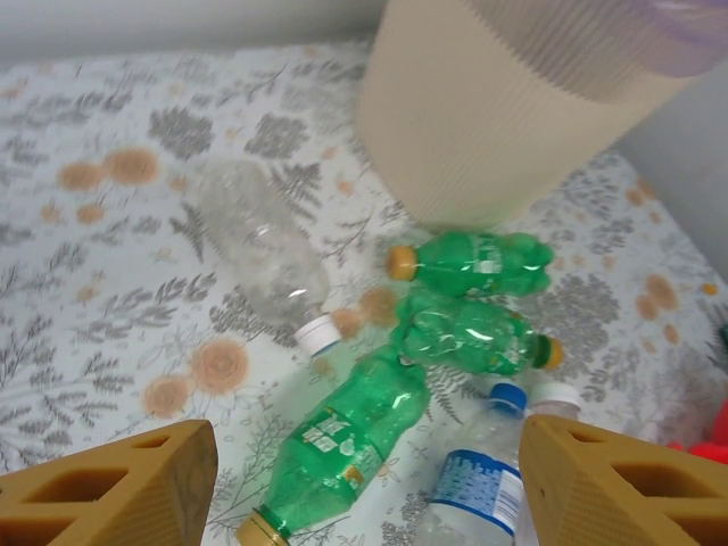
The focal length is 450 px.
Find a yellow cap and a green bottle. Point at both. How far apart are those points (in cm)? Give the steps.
Yellow cap: at (403, 256), depth ≈ 38.1 cm
Green bottle: at (337, 449), depth ≈ 27.8 cm
Offset in the image plane ≈ 13.4 cm
Depth offset = 38.1 - 27.8 = 10.3 cm
Distance = √(offset in the image plane² + depth offset²) = √(13.4² + 10.3²) = 16.9 cm
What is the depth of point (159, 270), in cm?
35.5
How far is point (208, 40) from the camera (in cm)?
52.7
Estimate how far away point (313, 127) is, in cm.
47.4
